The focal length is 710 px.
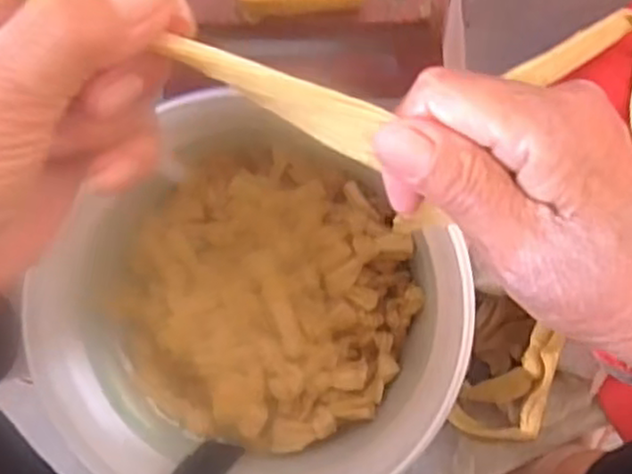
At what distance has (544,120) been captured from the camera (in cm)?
19.3

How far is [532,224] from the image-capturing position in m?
0.198

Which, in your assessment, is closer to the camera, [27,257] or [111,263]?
[27,257]

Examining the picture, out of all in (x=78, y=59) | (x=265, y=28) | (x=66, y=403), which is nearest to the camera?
(x=78, y=59)

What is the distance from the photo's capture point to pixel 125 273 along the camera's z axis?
57.0 centimetres

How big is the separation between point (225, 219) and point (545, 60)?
10.77 inches

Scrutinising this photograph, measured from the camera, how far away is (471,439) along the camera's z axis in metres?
0.571

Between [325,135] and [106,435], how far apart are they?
310 millimetres

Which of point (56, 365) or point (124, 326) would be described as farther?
point (124, 326)

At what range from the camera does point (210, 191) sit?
57.2 centimetres

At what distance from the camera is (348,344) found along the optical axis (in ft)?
1.836

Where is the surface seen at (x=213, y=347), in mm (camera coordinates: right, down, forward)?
(-74, 81, 524)

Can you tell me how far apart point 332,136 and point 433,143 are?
0.031 meters

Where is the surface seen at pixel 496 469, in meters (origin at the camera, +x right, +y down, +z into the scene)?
(0.143, 0.185, 0.560)

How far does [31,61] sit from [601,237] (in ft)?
0.504

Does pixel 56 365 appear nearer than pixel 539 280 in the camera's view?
No

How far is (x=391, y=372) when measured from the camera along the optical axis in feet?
1.816

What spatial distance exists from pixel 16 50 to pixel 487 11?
0.596 m

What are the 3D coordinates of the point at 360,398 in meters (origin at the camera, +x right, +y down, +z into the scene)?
(0.034, 0.121, 0.531)

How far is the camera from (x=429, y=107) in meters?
0.206

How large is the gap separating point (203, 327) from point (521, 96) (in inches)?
14.78

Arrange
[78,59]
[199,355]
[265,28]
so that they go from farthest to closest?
[199,355] → [265,28] → [78,59]

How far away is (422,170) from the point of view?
0.683 ft
